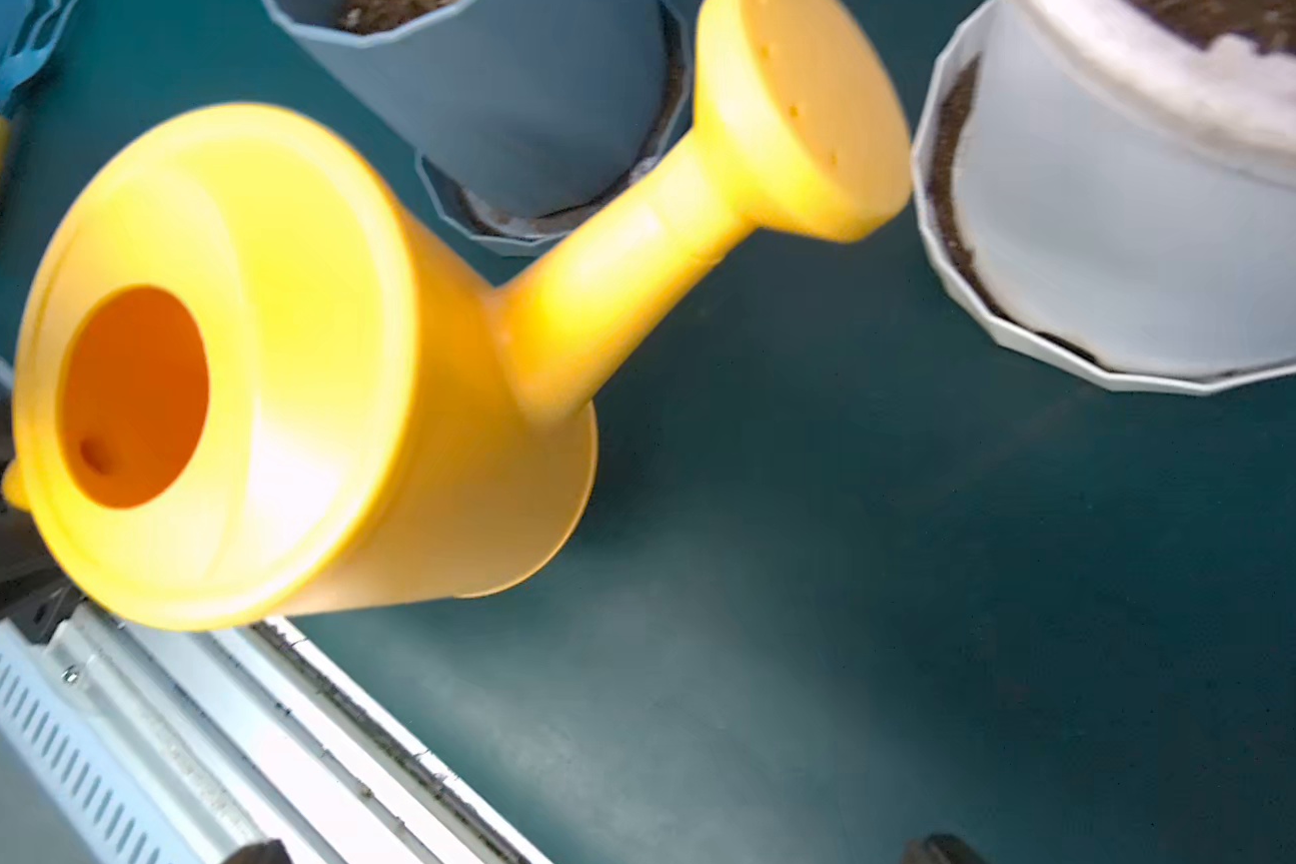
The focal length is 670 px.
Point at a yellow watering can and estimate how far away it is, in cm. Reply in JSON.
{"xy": [297, 376], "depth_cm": 11.6}
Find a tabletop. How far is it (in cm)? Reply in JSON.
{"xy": [1078, 669], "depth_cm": 22.5}
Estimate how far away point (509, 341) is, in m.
0.149
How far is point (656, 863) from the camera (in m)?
0.258
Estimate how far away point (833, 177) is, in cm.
11.5
